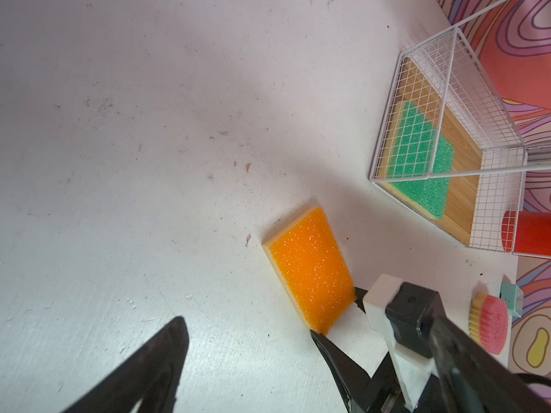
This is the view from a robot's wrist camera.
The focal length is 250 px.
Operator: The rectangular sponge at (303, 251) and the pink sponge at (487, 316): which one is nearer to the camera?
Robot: The rectangular sponge
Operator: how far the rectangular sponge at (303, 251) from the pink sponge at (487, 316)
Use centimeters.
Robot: 44.9 cm
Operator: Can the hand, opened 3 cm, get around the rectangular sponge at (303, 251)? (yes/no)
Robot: No
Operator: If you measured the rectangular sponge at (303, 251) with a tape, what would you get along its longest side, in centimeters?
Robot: 11.8 cm
